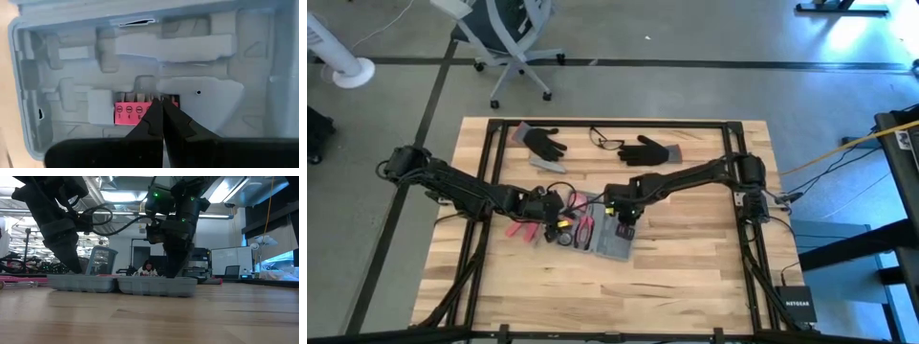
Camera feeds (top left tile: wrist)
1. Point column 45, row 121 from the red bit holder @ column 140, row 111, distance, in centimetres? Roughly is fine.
10 centimetres
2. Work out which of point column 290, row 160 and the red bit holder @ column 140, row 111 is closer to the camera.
point column 290, row 160
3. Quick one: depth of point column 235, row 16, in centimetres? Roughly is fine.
11 centimetres
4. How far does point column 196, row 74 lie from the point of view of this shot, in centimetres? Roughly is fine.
12 centimetres
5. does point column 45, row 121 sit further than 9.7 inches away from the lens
no
